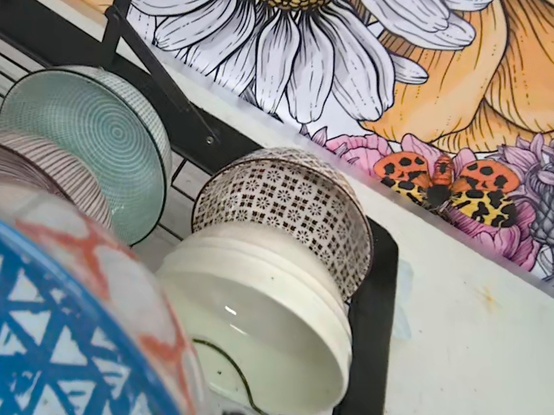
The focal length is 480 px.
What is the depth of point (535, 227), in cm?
50.6
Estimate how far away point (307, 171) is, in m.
0.280
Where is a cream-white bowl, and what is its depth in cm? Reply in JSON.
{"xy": [252, 292], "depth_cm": 21.4}
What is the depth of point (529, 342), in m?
0.442
